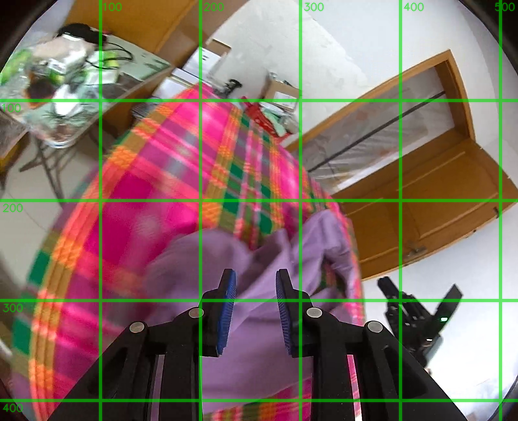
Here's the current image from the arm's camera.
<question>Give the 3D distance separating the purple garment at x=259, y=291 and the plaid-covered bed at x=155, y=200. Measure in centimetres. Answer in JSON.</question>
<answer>{"answer_cm": 16.5}</answer>
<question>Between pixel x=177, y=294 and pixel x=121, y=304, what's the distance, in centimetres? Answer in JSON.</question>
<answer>{"answer_cm": 7.1}</answer>
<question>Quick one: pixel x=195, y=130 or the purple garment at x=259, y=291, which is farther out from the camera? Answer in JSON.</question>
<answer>{"answer": "pixel x=195, y=130"}</answer>
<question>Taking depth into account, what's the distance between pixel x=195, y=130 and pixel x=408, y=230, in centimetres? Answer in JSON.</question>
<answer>{"answer_cm": 143.2}</answer>
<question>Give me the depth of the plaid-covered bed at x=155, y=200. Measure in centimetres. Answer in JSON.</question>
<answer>{"answer_cm": 22.9}</answer>
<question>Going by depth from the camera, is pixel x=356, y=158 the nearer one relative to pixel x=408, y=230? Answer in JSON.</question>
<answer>{"answer": false}</answer>
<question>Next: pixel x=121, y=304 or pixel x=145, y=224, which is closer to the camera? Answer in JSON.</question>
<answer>{"answer": "pixel x=121, y=304"}</answer>
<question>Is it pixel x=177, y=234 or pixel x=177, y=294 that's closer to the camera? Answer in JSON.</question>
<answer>{"answer": "pixel x=177, y=294"}</answer>
